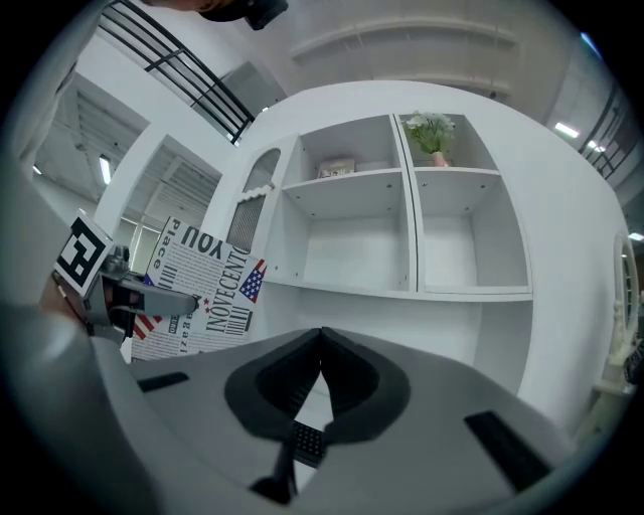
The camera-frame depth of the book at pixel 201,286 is 176 mm.
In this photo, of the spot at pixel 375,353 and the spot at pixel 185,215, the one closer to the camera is the spot at pixel 375,353.
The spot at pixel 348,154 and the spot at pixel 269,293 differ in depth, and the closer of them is the spot at pixel 269,293.
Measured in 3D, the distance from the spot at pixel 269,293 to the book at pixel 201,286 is 282 mm.
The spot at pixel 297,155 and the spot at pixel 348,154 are 248 mm apart.
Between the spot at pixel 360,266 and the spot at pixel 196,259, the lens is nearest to the spot at pixel 196,259.
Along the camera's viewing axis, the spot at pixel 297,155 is 569 mm out.
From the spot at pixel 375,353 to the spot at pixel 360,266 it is 504 mm.
